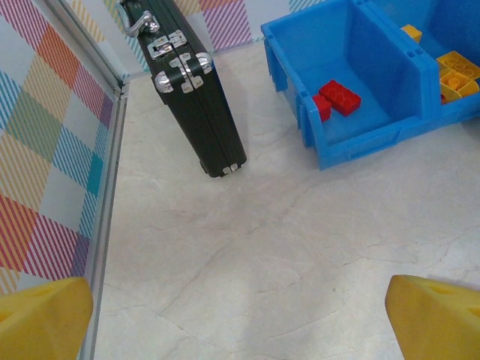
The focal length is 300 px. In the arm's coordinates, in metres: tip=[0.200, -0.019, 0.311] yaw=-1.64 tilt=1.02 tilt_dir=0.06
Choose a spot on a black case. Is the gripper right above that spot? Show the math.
Black case: pixel (185, 79)
Where the gripper would land: (292, 342)
Offset right in the picture ≈ -0.071 m
Offset up in the picture ≈ 0.227 m
Picture right, in the arm's axes = (cos(yaw), sin(yaw)) = (cos(-1.64), sin(-1.64)) = (-0.069, -0.998)
Picture up, in the arm's axes = (-sin(yaw), cos(yaw)) = (0.998, -0.069)
Move = offset right × picture right + offset up × picture up = -0.071 × (-0.069, -0.998) + 0.227 × (0.998, -0.069) = (0.231, 0.055) m
New position = tip + move = (0.200, -0.019) + (0.231, 0.055) = (0.431, 0.036) m
Distance to move = √(0.231² + 0.055²) = 0.237 m
Lined up (within 0.02 m)? 0.237 ≥ 0.02, so no
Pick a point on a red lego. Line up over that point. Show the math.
Red lego: pixel (346, 101)
Where the gripper would land: (292, 342)
Offset right in the picture ≈ 0.122 m
Offset up in the picture ≈ 0.332 m
Picture right, in the arm's axes = (cos(yaw), sin(yaw)) = (cos(-1.64), sin(-1.64)) = (-0.069, -0.998)
Picture up, in the arm's axes = (-sin(yaw), cos(yaw)) = (0.998, -0.069)
Move = offset right × picture right + offset up × picture up = 0.122 × (-0.069, -0.998) + 0.332 × (0.998, -0.069) = (0.323, -0.145) m
New position = tip + move = (0.200, -0.019) + (0.323, -0.145) = (0.523, -0.164) m
Distance to move = √(0.323² + (-0.145)²) = 0.354 m
Lined up to begin with (within 0.02 m)? 0.354 ≥ 0.02, so no
